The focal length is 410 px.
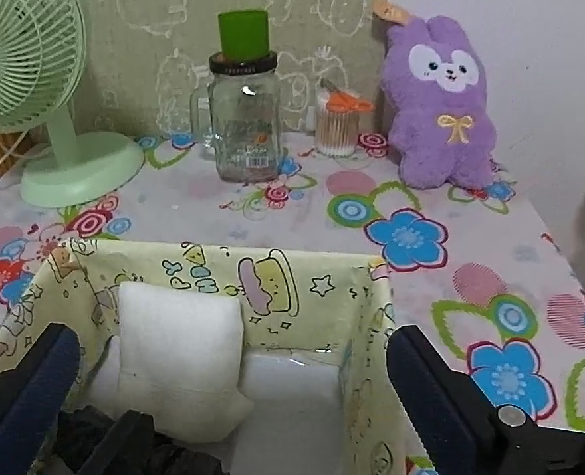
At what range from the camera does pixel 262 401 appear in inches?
9.69

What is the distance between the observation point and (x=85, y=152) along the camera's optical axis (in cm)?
48.4

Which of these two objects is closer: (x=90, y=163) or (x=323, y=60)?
(x=90, y=163)

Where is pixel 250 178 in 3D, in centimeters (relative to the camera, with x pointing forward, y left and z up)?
(45.1, 4.6, 6.6)

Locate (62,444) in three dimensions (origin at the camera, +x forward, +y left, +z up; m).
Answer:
(0.177, 0.120, -0.116)

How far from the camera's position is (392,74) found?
1.477ft

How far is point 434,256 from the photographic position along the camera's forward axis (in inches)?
14.47

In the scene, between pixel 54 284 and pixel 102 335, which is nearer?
pixel 54 284

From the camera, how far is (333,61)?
51.3cm

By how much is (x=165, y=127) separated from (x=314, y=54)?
0.790 feet

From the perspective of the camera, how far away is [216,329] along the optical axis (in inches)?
8.63

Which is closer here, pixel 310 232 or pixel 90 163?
pixel 310 232

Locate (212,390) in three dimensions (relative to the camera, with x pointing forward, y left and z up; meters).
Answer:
(0.213, 0.042, -0.085)

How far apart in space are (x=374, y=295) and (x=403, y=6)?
1.411 feet

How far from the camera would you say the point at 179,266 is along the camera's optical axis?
229 mm

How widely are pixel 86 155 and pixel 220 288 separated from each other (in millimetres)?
357

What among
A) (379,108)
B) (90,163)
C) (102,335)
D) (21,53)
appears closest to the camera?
(102,335)

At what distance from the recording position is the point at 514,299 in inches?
12.71

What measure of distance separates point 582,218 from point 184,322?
31.45 inches

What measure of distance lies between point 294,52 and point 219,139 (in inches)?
7.08

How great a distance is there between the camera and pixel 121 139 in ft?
1.676

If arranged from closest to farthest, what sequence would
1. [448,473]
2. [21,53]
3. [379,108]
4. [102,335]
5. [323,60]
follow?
[448,473] < [102,335] < [21,53] < [323,60] < [379,108]

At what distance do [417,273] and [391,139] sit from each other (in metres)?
0.185
